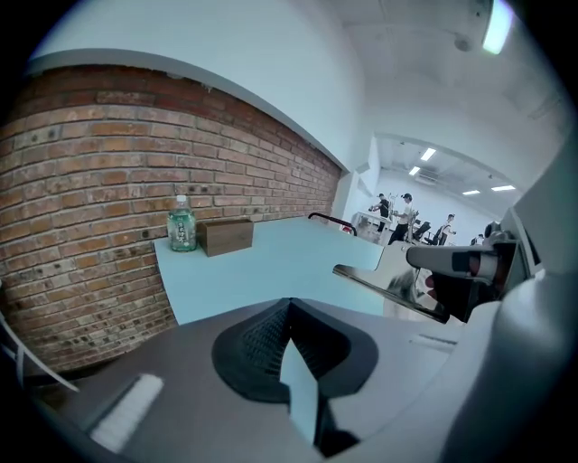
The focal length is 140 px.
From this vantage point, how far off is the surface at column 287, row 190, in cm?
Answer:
103.2 centimeters
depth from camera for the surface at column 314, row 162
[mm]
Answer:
1198 millimeters
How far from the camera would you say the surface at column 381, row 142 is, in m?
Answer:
3.373 meters
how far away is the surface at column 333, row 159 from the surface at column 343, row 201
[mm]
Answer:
756 millimeters
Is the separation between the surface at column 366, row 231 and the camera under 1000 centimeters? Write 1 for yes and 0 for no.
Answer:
1
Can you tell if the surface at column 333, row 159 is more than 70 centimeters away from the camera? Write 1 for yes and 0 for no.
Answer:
1
